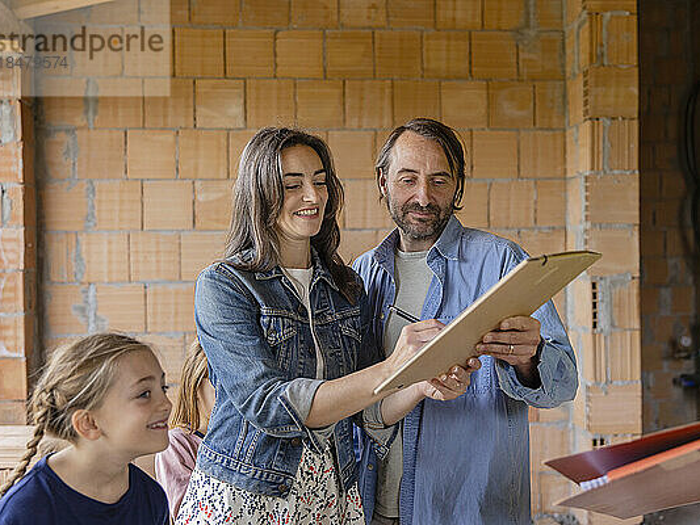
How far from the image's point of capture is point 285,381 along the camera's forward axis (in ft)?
5.04

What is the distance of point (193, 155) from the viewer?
3.44 metres

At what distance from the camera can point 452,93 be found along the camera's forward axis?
3.49 m

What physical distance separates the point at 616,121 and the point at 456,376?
7.01ft

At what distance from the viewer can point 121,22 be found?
3.42m

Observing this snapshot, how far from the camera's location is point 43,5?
10.3 ft

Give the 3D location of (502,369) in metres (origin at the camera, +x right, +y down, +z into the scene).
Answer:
(0.36, 0.25, 1.78)

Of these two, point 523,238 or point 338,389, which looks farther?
point 523,238

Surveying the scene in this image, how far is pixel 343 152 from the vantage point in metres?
3.47

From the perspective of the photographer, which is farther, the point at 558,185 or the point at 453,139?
the point at 558,185

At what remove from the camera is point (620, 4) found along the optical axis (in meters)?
3.29

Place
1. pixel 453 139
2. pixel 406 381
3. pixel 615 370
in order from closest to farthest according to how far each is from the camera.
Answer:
pixel 406 381, pixel 453 139, pixel 615 370

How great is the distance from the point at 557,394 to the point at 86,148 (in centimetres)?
248

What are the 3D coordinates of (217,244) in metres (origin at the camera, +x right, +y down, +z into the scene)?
(-0.60, -0.08, 3.46)

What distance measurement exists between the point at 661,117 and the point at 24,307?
3746mm

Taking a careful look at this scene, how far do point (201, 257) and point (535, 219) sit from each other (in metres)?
1.55

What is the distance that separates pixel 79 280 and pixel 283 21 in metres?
1.48

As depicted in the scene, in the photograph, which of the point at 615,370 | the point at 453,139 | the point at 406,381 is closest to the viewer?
the point at 406,381

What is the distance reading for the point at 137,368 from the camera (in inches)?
64.3

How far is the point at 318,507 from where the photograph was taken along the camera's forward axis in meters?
1.65

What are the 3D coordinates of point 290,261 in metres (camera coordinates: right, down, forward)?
(-0.14, 0.00, 1.75)

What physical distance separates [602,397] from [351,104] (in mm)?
1736
